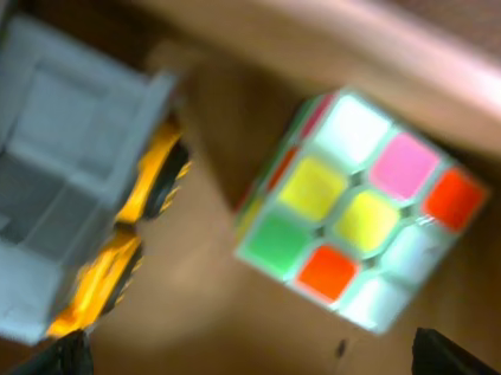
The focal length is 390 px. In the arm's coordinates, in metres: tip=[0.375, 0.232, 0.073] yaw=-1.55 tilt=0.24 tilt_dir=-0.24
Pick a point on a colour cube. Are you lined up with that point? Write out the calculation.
Colour cube: at (361, 205)
Where the gripper would land: (231, 253)
Gap right in the picture ≈ 0.038 m
Gap up in the picture ≈ 0.032 m
Picture right, in the arm's axes = (cos(yaw), sin(yaw)) = (cos(-1.55), sin(-1.55)) = (0.021, -1.000)
Picture up, in the arm's axes = (-sin(yaw), cos(yaw)) = (1.000, 0.021)
Move = gap right × picture right + gap up × picture up = 0.038 × (0.021, -1.000) + 0.032 × (1.000, 0.021) = (0.033, -0.037) m
Target = tip + move = (0.375, 0.232) + (0.033, -0.037) = (0.408, 0.195) m
Length of the move = √(0.033² + (-0.037)²) = 0.050 m
Lined up (within 0.02 m)? 0.050 ≥ 0.02, so no
